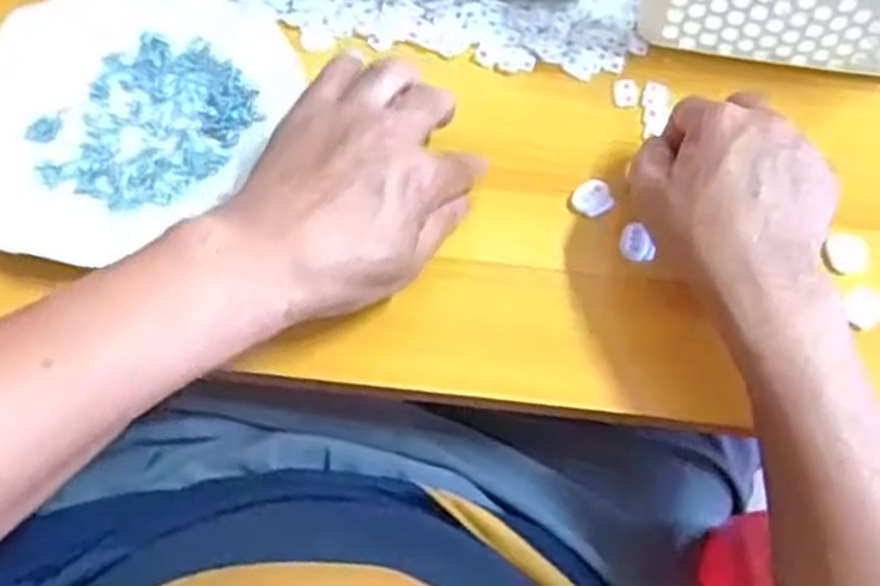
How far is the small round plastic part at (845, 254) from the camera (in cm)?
47.2
